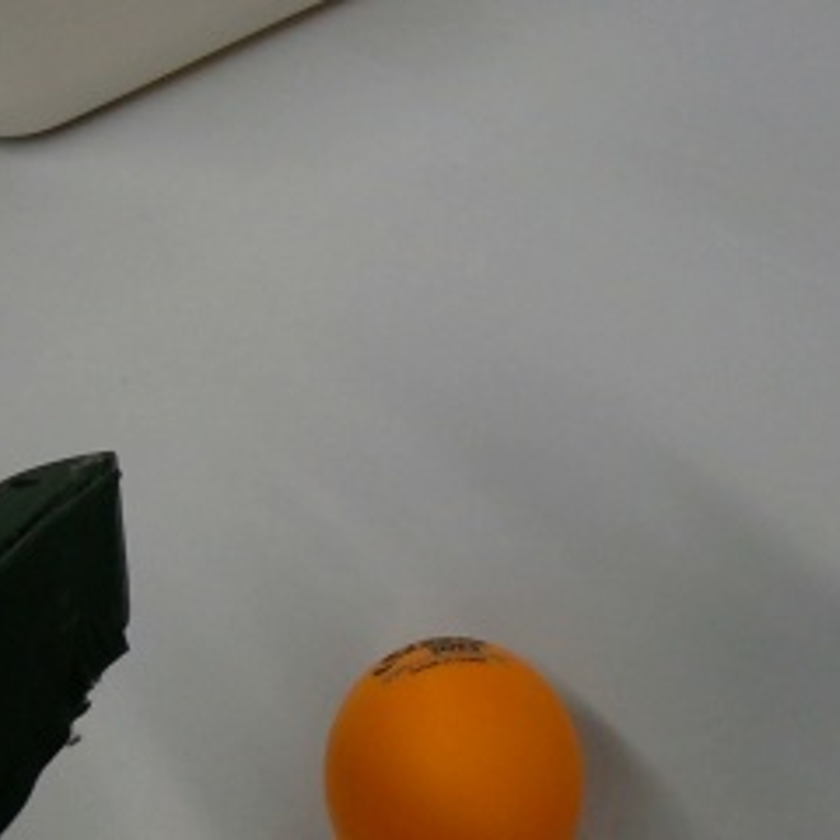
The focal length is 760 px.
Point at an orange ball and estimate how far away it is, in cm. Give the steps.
Position in the image: (456, 743)
Edges: (330, 738), (575, 738)
Span in pixels = 575 - 330 = 245 px
Physical span ≈ 3.7 cm
Depth = focal length * physical span / span in pixels = 760 * 3.7 / 245 = 11.5 cm
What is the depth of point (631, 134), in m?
0.25
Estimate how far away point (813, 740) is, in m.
0.13
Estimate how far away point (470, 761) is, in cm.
10.8
